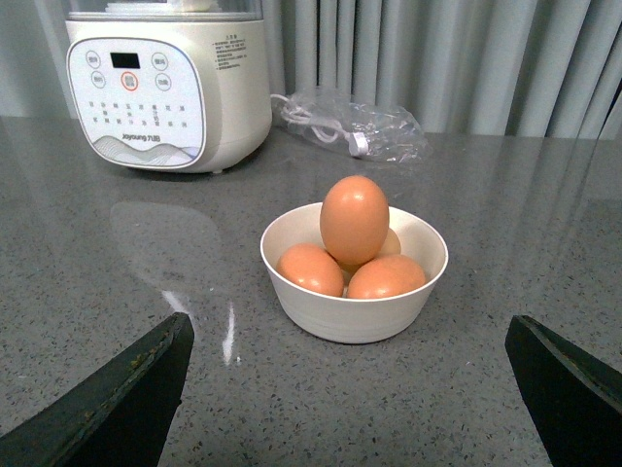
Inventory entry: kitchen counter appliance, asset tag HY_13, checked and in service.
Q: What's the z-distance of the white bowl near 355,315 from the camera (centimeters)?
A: 21.4
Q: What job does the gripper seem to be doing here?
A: It seems to be picking up eggs from a bowl or placing them in it.
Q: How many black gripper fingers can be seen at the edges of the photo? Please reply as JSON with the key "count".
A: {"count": 2}
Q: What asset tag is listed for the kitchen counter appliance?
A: The asset tag listed is HY_13.
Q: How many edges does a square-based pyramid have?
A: A square-based pyramid has eight edges.
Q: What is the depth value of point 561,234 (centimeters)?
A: 35.9
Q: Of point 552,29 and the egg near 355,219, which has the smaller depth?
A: egg near 355,219
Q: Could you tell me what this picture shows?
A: A white bowl of brown eggs sits on a dark speckled surface between two black gripper fingers, with a white appliance and a clear plastic bag holding a white cord behind it.
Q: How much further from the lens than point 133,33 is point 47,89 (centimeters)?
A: 34.6
